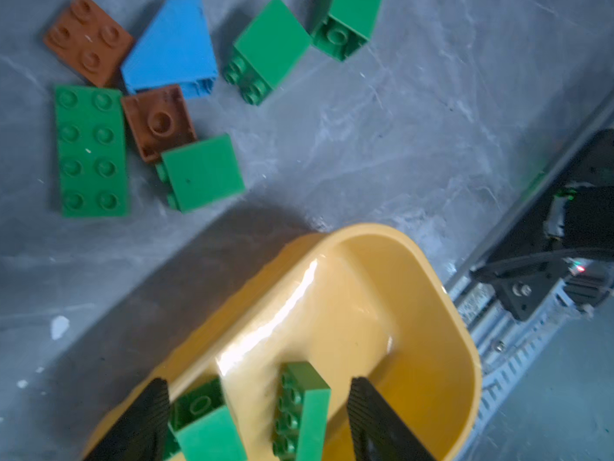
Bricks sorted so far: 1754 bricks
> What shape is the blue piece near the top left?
It is wedge-shaped, with a sloping side.
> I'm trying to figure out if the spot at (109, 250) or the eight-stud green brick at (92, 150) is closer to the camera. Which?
eight-stud green brick at (92, 150)
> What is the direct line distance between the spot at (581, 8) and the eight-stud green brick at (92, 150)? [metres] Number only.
0.446
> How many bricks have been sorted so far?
So far, 1754 bricks have been sorted.
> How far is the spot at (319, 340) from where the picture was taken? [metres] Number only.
0.227
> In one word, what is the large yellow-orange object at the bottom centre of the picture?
Bin
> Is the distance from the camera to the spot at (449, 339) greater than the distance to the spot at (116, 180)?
Yes.
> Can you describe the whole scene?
Several green, brown and blue toy bricks lie on a grey, marbled surface at the upper left. A yellow-orange container at the bottom holds some more green bricks, with two dark gripper fingers showing at the bottom edge. On the right, past the edge of the surface, there is some dark equipment with a cable and a small red light.
